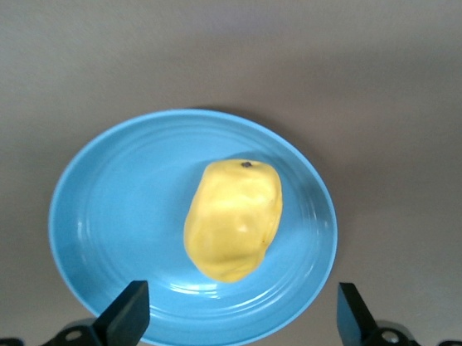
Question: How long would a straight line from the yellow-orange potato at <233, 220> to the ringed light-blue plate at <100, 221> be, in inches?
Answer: 4.2 inches

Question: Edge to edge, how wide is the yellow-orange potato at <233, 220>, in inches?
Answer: 2.3 inches

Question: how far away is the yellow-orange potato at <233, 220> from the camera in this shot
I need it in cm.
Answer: 19.8 centimetres

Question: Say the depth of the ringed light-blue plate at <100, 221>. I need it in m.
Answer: 0.233 metres

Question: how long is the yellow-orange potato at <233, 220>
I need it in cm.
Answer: 8.5 centimetres

